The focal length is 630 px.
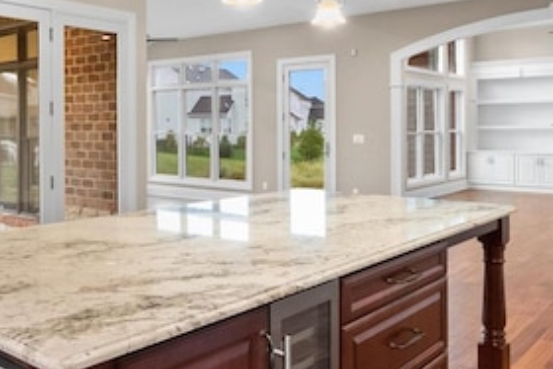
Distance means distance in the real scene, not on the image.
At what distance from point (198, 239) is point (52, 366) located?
1.13 m

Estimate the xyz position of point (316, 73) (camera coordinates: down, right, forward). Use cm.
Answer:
(-164, 55, 938)

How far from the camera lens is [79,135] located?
4.85m

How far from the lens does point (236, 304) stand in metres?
1.43

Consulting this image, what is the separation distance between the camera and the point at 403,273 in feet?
7.40

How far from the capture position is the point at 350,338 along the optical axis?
6.43ft

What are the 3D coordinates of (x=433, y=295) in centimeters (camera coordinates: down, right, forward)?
(41, 57, 250)

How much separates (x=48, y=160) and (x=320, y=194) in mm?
2271

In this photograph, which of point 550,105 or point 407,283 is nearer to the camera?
point 407,283

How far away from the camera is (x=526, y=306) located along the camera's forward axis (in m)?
4.84

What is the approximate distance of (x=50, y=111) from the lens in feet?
15.1

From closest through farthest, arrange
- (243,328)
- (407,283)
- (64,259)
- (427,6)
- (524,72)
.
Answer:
(243,328), (64,259), (407,283), (427,6), (524,72)

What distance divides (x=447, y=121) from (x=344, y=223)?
951 centimetres

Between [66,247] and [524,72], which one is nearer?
[66,247]

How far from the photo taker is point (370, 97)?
28.8ft

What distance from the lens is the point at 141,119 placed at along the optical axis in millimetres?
5239

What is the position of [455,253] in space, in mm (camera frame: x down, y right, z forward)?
(685, 1753, 6784)

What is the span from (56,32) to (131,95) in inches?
32.8

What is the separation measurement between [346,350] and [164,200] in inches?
360

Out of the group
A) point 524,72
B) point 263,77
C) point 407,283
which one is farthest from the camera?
point 524,72

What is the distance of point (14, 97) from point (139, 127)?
1144 mm

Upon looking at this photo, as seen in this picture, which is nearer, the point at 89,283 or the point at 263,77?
the point at 89,283

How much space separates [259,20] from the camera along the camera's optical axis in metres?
9.27
